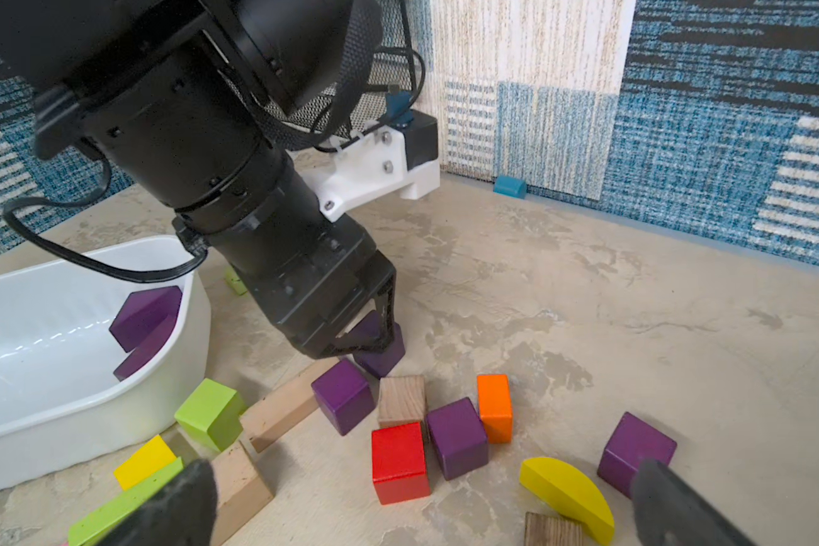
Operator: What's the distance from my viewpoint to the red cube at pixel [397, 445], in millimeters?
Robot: Estimated at 251 mm.
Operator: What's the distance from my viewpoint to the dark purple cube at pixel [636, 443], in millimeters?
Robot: Estimated at 238 mm.
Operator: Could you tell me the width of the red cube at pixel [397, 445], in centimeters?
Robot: My estimate is 3.0 cm.
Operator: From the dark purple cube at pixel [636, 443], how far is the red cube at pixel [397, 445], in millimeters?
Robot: Just about 136 mm.
